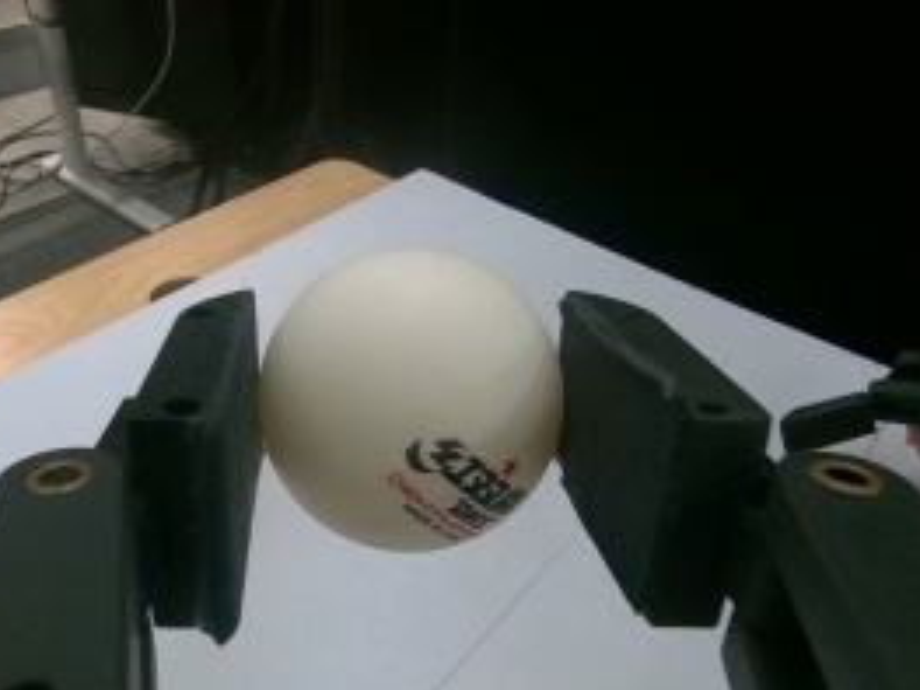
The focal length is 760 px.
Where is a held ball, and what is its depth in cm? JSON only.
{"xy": [411, 401], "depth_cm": 10.2}
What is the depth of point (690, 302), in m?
0.532
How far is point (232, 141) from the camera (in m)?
1.975
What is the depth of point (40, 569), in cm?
6.5
